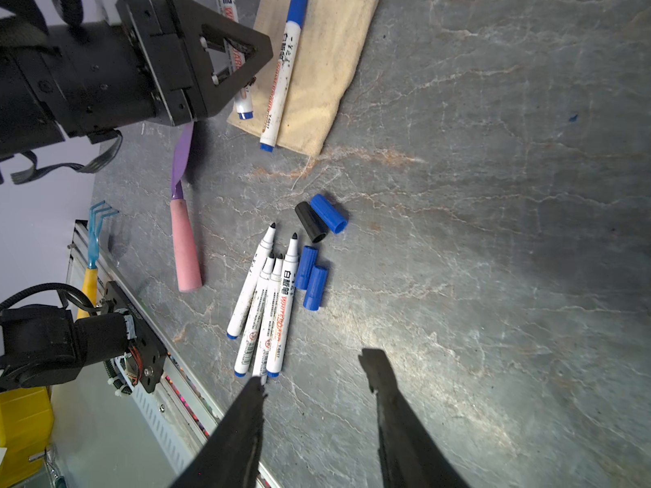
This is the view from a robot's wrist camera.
**Question:** Which one is farther, camera-wise: point x=643, y=354 or point x=64, y=309? Tell me briefly.
**Answer:** My answer is point x=64, y=309.

**Question:** Which one is farther, camera-wise: point x=640, y=105 or point x=347, y=17? Tell me briefly.
**Answer:** My answer is point x=347, y=17.

**Question:** Which one is farther, camera-wise: point x=244, y=322 or point x=542, y=253? Tell me briefly.
**Answer:** My answer is point x=244, y=322.

**Question:** From the camera, how far is point x=59, y=88 in m? Tell me briefly.
**Answer:** Estimated at 0.152m.

**Question:** Distance of point x=59, y=88 relative to point x=542, y=253 in m? Tell me briefly.
**Answer:** 0.290m or so.

